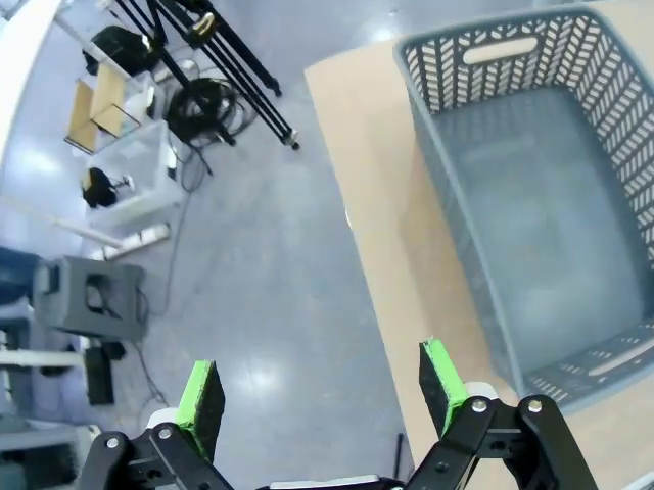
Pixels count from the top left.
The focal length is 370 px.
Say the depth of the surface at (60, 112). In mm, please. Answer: About 2106 millimeters
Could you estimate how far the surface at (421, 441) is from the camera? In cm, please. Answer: About 30.7 centimeters
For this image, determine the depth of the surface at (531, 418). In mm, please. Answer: About 83 millimeters
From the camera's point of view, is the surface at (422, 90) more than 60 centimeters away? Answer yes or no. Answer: No
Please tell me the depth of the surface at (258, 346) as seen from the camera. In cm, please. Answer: About 129.3 centimeters
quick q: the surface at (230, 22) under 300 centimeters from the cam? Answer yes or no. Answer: Yes
